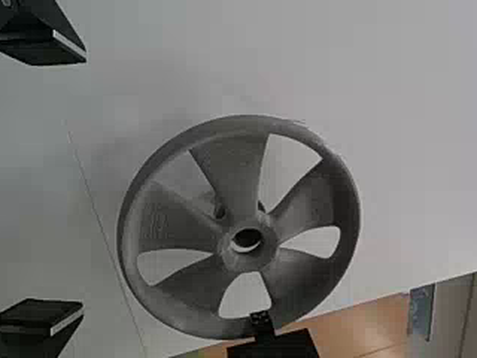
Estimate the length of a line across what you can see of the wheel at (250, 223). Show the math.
True span: about 27.6 cm
Edges: (117, 256), (356, 197)
Span in the image = sqrt((356 - 117)^2 + (256 - 197)^2) = 246 px
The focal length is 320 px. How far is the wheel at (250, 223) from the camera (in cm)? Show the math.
Depth = focal length * true span / span in the image = 320 * 27.6 / 246 = 35.9 cm
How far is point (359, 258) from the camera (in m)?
0.594
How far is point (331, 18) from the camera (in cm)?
43.1
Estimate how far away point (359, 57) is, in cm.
45.7
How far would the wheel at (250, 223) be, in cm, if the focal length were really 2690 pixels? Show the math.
Depth = focal length * true span / span in the image = 2690 * 27.6 / 246 = 301.8 cm
